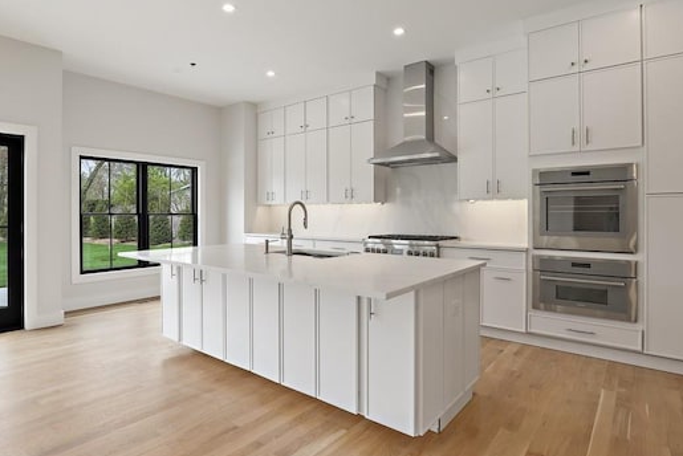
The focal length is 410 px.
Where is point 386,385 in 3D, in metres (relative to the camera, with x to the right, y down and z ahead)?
(0.23, 0.81, 2.21)

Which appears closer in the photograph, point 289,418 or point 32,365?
point 289,418

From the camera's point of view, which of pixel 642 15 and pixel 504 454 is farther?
pixel 642 15

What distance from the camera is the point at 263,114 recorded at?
6.37 meters

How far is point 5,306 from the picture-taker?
400cm

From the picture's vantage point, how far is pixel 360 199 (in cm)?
537

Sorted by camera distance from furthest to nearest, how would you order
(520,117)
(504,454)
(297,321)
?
(520,117), (297,321), (504,454)

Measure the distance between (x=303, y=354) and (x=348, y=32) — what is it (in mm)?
2973

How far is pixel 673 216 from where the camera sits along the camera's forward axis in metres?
3.24

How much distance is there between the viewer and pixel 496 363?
3.41m

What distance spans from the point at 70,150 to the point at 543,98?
5166mm

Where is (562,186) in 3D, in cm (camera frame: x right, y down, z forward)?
(189, -37, 367)

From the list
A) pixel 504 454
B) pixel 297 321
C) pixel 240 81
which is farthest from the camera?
pixel 240 81

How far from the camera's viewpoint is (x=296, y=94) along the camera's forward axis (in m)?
5.90

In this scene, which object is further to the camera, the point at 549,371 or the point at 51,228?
the point at 51,228

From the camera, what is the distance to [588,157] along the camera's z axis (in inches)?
141

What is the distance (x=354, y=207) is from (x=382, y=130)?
1.16 m

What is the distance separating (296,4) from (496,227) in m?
3.10

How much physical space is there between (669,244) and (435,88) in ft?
9.21

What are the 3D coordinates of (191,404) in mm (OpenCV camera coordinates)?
(-932, 1090, 2563)

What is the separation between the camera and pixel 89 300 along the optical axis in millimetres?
5021

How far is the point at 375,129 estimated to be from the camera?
5260mm

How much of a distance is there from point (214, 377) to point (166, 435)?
79 cm
